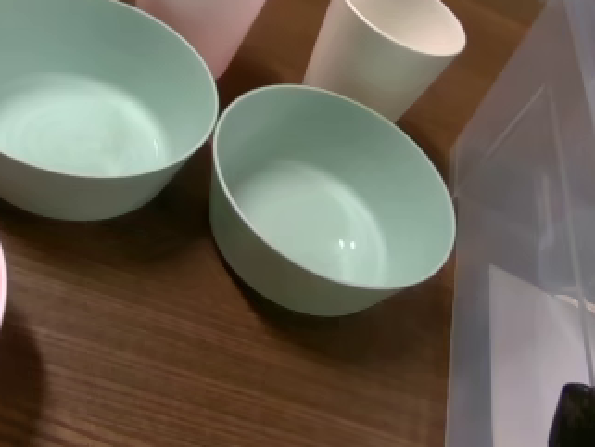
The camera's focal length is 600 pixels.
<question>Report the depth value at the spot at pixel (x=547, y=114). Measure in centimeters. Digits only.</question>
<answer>27.0</answer>
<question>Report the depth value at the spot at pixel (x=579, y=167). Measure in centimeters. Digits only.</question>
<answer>22.1</answer>
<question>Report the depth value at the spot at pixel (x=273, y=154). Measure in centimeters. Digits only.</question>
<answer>31.5</answer>
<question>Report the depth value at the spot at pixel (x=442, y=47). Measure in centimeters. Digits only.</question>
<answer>33.2</answer>
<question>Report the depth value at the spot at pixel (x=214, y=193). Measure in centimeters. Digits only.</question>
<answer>25.8</answer>
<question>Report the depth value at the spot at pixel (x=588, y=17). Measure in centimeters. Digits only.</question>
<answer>26.5</answer>
